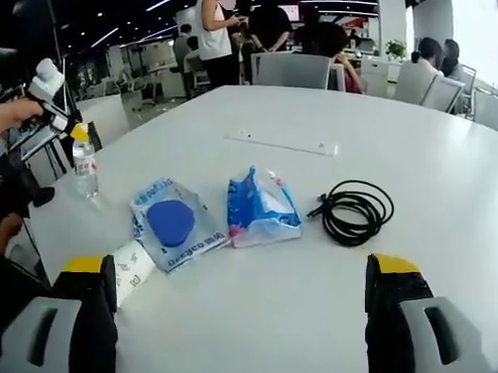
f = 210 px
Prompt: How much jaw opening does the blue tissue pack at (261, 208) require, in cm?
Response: Best guess: 11.1 cm.

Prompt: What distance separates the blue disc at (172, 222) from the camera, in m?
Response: I'd estimate 0.353 m.

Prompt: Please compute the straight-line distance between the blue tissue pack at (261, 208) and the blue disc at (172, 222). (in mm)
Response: They're about 162 mm apart.

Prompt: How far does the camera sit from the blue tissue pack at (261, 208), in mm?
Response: It's about 295 mm away.

